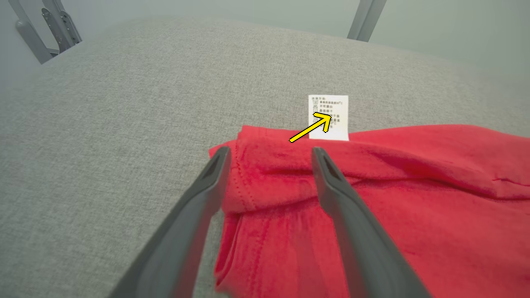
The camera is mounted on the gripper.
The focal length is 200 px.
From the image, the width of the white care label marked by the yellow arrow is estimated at 26 millimeters.
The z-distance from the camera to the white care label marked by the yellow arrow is 129 millimeters.
